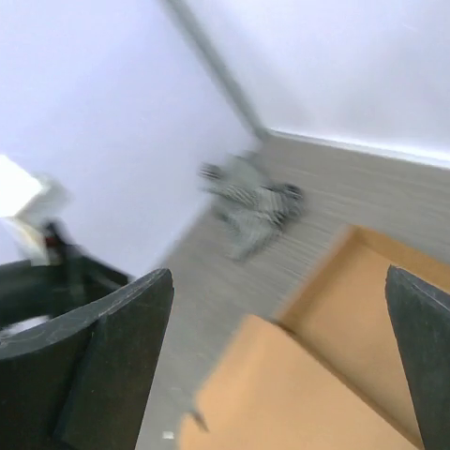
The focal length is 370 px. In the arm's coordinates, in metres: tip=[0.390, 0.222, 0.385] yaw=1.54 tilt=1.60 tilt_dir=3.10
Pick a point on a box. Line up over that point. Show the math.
Box: pixel (361, 365)
Spot straight below the gripper: (426, 447)
Gap right in the picture ≈ -0.058 m
Gap up in the picture ≈ 0.100 m
Picture right, in the arm's axes = (cos(yaw), sin(yaw)) = (cos(1.54), sin(1.54)) = (0.031, 1.000)
Picture up, in the arm's axes = (-sin(yaw), cos(yaw)) = (-1.000, 0.031)
Move = gap right · picture right + gap up · picture up = -0.058 · (0.031, 1.000) + 0.100 · (-1.000, 0.031) = (-0.102, -0.055) m
Target = tip + move = (0.390, 0.222) + (-0.102, -0.055) = (0.288, 0.167) m
Distance to move = √((-0.102)² + (-0.055)²) = 0.116 m
Lined up before moving (within 0.02 m)? 0.116 ≥ 0.02, so no
